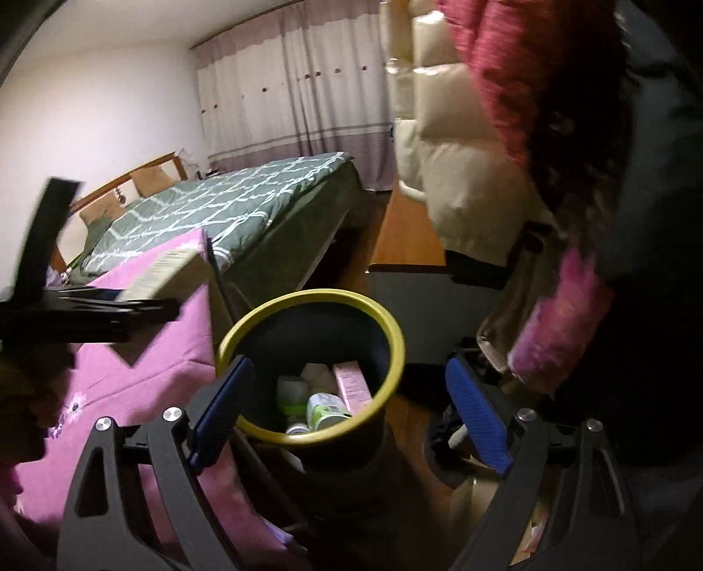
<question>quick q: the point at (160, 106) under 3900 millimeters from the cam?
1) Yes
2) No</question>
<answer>1) Yes</answer>
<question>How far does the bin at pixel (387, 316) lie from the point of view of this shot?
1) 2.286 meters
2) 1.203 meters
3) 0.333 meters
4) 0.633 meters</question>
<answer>3) 0.333 meters</answer>
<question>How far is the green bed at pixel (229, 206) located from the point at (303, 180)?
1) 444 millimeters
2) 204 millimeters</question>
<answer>1) 444 millimeters</answer>
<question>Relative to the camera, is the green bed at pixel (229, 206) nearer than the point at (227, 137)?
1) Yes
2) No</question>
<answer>1) Yes</answer>
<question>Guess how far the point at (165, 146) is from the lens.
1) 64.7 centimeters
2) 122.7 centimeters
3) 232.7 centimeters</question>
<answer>3) 232.7 centimeters</answer>
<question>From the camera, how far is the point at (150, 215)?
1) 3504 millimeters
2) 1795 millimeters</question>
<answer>2) 1795 millimeters</answer>
